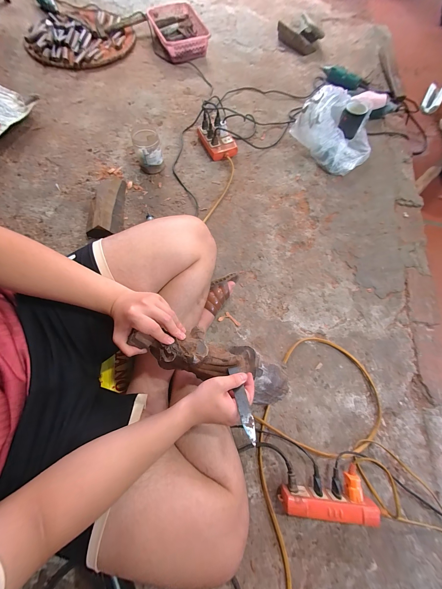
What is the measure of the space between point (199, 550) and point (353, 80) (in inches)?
60.39

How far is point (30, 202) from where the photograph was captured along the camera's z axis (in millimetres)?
731

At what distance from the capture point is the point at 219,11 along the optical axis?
1.124 metres

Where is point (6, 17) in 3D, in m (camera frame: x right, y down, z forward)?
(-0.935, -1.207, 0.967)

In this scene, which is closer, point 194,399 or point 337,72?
point 194,399

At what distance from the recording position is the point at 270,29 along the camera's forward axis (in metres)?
1.097

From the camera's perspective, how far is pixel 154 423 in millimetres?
349

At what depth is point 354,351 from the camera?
2.021ft

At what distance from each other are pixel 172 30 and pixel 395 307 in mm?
1511

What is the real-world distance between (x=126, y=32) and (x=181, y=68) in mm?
294

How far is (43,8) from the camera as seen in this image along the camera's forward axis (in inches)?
39.65

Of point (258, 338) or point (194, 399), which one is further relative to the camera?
point (258, 338)

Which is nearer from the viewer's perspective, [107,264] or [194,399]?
[194,399]

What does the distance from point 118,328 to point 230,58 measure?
4.576ft

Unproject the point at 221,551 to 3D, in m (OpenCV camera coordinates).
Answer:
(0.000, 0.391, 0.338)

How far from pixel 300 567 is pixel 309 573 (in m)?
0.017

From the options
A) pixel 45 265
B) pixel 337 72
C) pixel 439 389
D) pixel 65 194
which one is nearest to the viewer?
pixel 45 265

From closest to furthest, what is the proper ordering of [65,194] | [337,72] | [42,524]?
[42,524] → [65,194] → [337,72]

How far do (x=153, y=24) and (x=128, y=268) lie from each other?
1.297m

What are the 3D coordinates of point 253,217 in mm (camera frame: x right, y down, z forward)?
(114, -267, 771)

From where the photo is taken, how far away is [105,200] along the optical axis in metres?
0.696

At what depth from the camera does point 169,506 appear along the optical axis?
1.107 feet

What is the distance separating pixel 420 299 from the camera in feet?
2.152
